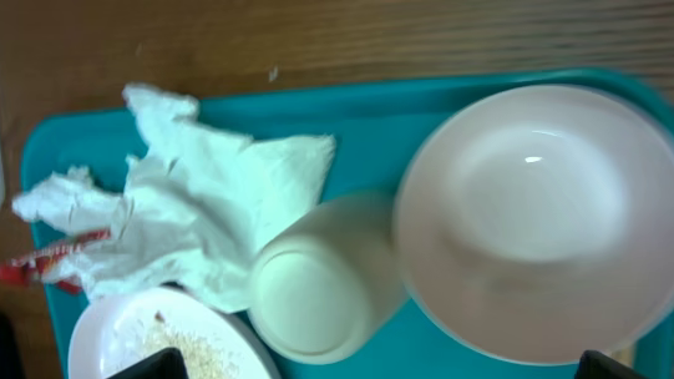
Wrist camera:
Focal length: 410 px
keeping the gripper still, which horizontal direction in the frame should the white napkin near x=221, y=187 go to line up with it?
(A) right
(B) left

A

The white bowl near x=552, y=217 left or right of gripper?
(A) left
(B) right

B

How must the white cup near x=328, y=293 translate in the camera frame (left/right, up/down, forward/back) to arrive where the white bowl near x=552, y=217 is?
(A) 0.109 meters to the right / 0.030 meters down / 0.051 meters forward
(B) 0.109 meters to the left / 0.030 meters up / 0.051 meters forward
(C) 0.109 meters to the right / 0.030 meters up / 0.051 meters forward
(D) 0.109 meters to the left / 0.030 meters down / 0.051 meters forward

C

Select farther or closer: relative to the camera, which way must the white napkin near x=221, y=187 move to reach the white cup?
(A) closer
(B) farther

A

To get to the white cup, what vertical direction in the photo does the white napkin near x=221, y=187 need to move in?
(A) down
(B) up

A

